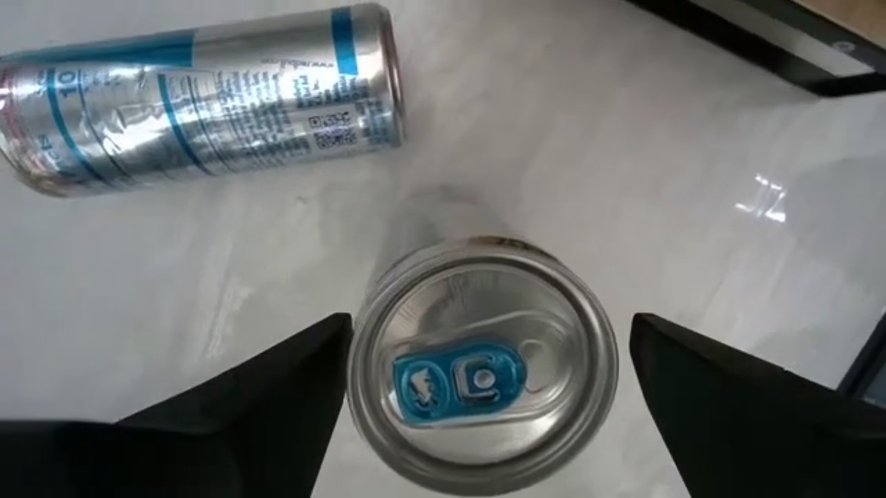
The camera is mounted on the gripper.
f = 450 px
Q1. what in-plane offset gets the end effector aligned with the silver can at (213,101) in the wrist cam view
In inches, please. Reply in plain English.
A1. Roughly 3.5 inches left and 2.1 inches up.

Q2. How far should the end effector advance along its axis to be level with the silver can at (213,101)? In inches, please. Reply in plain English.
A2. About 2.4 inches along the axis.

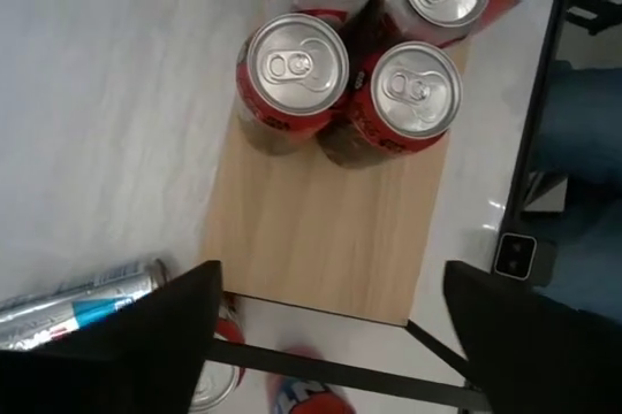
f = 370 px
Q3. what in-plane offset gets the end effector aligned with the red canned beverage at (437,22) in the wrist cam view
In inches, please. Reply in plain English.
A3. Roughly 2.7 inches right and 3.3 inches up.

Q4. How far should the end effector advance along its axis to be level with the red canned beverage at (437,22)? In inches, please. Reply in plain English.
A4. About 5.3 inches along the axis.

